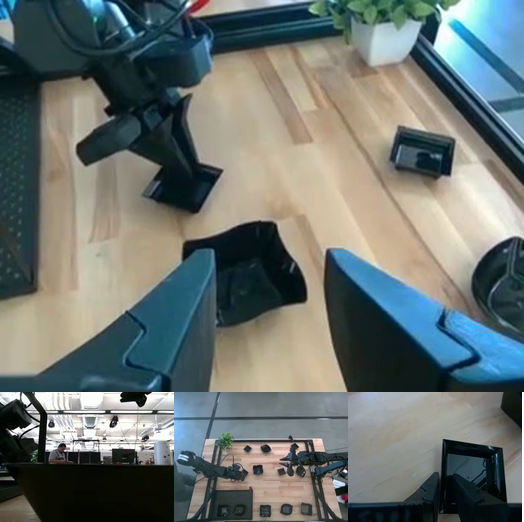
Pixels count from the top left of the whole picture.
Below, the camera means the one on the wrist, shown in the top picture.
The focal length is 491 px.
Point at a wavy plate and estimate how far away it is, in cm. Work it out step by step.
Pixel: (245, 278)
Endpoints: (230, 229), (259, 314)
Size in pixels = √((259 - 230)² + (314 - 229)²) = 90 px
True size ≈ 7.6 cm
Depth = focal length · true size / size in pixels = 491 · 7.6 / 90 = 41.5 cm
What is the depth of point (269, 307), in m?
0.402
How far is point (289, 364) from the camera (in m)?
0.378
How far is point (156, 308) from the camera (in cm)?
7.6
